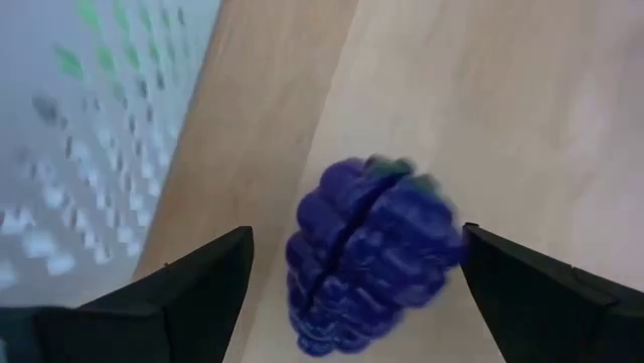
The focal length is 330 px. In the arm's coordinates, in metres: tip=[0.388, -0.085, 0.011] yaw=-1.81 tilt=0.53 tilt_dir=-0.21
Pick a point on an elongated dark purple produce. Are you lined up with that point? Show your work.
Elongated dark purple produce: pixel (374, 248)
Going straight down, the gripper lands at: (354, 236)
Gap right in the picture ~ 0.004 m
Gap up in the picture ~ -0.003 m
Picture right, in the arm's axes = (cos(yaw), sin(yaw)) = (cos(-1.81), sin(-1.81)) = (-0.237, -0.972)
Picture up, in the arm's axes = (-sin(yaw), cos(yaw)) = (0.972, -0.237)
Move = gap right * picture right + gap up * picture up = 0.004 * (-0.237, -0.972) + (-0.003) * (0.972, -0.237) = (-0.004, -0.003) m
Target = tip + move = (0.388, -0.085) + (-0.004, -0.003) = (0.384, -0.088) m
Length of the move = sqrt((-0.004)**2 + (-0.003)**2) = 0.005 m
Lined up (within 0.02 m)? 0.005 < 0.02, so yes
